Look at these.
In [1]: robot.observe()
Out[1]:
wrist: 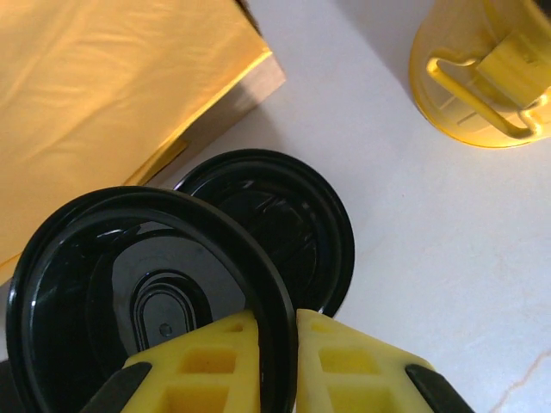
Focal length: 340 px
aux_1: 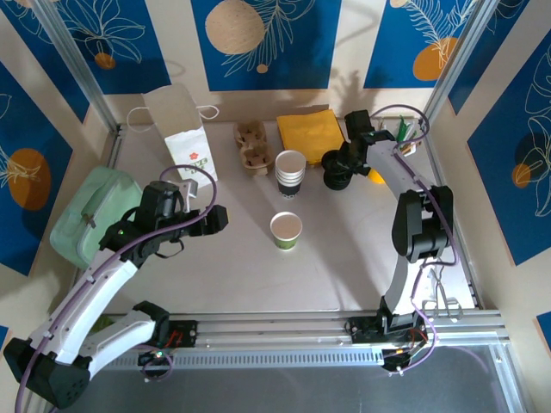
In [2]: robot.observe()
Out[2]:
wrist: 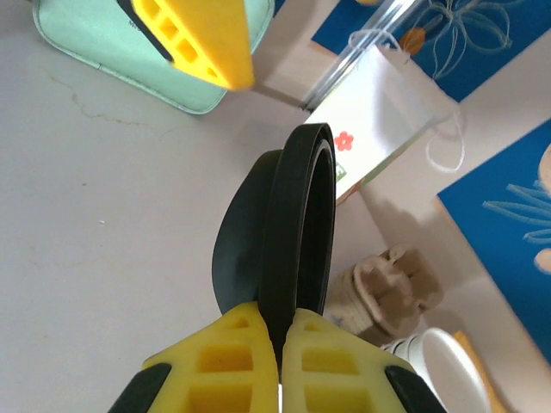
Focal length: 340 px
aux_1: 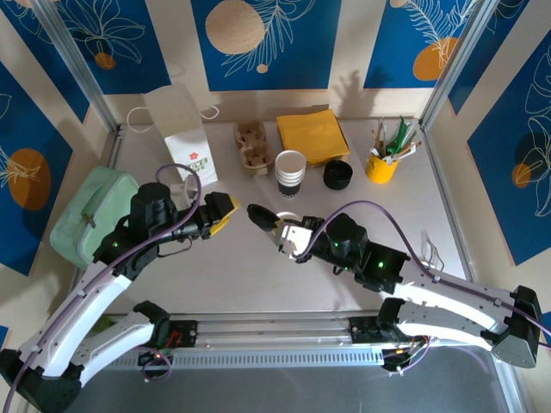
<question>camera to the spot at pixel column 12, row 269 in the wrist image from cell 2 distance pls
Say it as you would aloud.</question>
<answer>Twenty-eight centimetres.</answer>
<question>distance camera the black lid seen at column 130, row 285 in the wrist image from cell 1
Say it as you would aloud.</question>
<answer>Eleven centimetres.</answer>
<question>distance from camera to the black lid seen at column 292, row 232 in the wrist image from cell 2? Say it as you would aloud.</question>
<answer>Eight centimetres.</answer>
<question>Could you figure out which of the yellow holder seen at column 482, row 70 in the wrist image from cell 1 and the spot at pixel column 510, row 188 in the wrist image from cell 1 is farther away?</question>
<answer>The spot at pixel column 510, row 188 in the wrist image from cell 1.</answer>
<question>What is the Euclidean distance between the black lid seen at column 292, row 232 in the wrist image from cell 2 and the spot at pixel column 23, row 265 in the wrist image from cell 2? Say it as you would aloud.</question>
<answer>Thirty-one centimetres.</answer>
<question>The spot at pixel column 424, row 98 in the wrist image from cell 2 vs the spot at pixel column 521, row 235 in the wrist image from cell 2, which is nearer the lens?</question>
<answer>The spot at pixel column 424, row 98 in the wrist image from cell 2.</answer>
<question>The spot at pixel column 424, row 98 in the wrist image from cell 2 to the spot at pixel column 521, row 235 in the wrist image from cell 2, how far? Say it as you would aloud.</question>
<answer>Thirty-three centimetres.</answer>
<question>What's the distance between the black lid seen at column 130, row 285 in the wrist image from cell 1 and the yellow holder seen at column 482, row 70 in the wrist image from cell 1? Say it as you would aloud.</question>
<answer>Thirteen centimetres.</answer>
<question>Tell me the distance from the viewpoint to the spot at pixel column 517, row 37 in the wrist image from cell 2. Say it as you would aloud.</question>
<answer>Fifty-eight centimetres.</answer>
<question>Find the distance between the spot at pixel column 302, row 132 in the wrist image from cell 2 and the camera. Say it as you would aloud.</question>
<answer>Ten centimetres.</answer>
